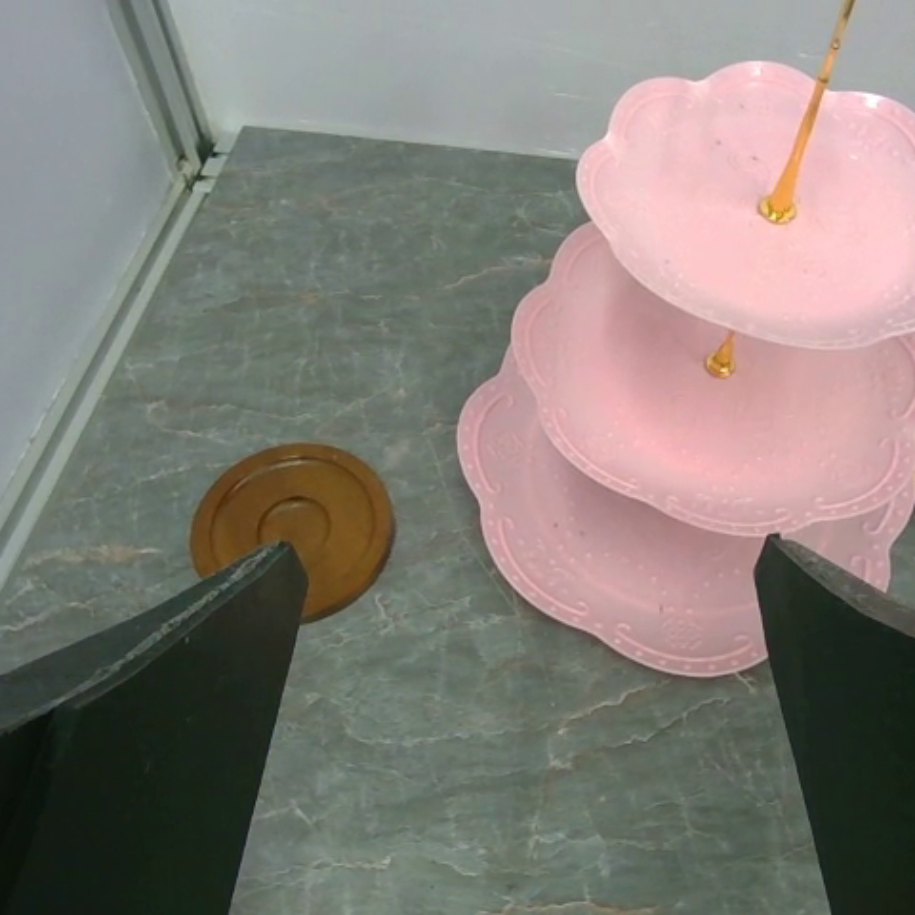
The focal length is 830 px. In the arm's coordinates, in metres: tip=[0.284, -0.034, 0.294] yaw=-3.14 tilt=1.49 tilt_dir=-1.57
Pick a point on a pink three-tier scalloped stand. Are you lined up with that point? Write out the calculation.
Pink three-tier scalloped stand: at (641, 462)
Spot straight below the gripper: (506, 849)
Offset right in the picture ≈ 0.056 m
Offset up in the picture ≈ 0.140 m
Picture right, in the arm's axes = (cos(yaw), sin(yaw)) = (cos(-3.14), sin(-3.14)) = (-1.000, -0.002)
Picture up, in the arm's axes = (-sin(yaw), cos(yaw)) = (0.002, -1.000)
Move = offset right * picture right + offset up * picture up = 0.056 * (-1.000, -0.002) + 0.140 * (0.002, -1.000) = (-0.056, -0.140) m
Goal = tip + move = (0.284, -0.034) + (-0.056, -0.140) = (0.228, -0.174) m
Length of the move = sqrt((-0.056)^2 + (-0.140)^2) = 0.151 m
Lined up (within 0.02 m)? 0.151 >= 0.02, so no
